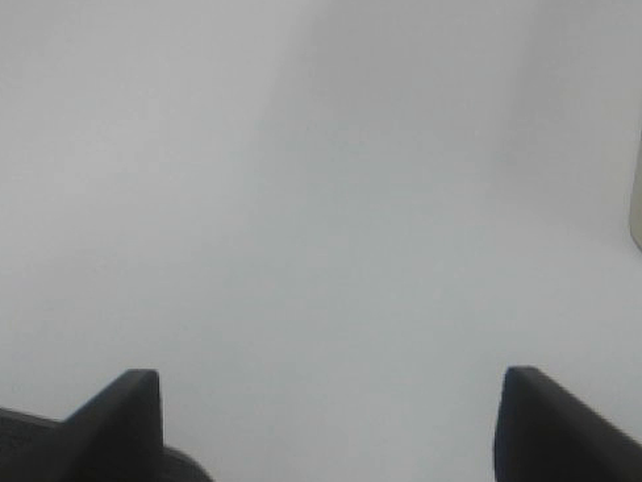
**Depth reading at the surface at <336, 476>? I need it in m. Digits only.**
0.323

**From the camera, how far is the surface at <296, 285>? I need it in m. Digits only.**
0.382

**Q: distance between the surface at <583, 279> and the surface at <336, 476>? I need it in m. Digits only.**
0.181

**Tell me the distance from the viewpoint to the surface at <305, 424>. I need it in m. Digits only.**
0.337

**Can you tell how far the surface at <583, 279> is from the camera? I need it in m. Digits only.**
0.380

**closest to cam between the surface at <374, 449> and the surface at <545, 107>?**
surface at <374, 449>

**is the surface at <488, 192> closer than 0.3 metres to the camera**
No

